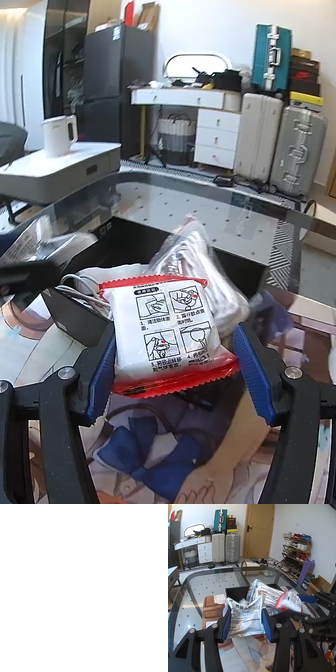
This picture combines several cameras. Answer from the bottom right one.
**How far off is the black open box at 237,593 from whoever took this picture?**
23.6 cm

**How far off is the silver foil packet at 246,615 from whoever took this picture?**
12.5 cm

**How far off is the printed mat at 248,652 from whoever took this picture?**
14.3 cm

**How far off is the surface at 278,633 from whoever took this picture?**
7.2 cm

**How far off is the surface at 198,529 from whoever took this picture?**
124.1 cm

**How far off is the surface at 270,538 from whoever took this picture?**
222.5 cm

